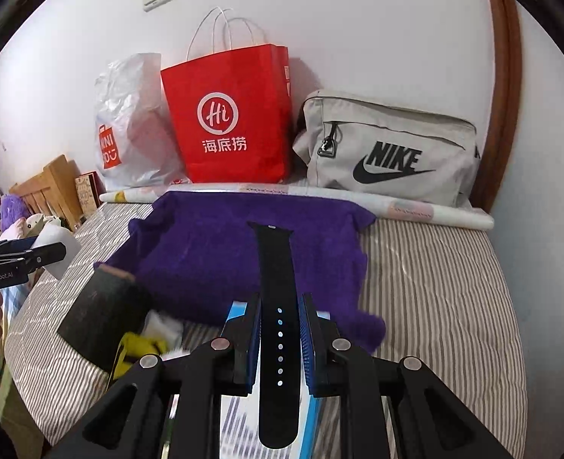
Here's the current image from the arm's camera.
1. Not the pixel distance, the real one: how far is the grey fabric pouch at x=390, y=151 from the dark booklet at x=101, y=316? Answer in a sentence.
Between the grey fabric pouch at x=390, y=151 and the dark booklet at x=101, y=316, the distance is 17.9 in.
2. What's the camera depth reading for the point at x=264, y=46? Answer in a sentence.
The distance between the lens and the point at x=264, y=46 is 11.6 in.
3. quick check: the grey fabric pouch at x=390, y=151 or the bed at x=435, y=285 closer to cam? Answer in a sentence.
Between the bed at x=435, y=285 and the grey fabric pouch at x=390, y=151, the nearer to the camera turns out to be the bed.
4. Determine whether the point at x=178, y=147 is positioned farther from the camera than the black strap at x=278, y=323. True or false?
True.
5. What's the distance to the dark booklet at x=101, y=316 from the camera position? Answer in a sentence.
The distance from the camera to the dark booklet at x=101, y=316 is 7.3 in.
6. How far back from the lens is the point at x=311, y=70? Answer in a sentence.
The camera is separated from the point at x=311, y=70 by 15.8 in.
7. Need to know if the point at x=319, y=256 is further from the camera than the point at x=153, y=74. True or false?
False.
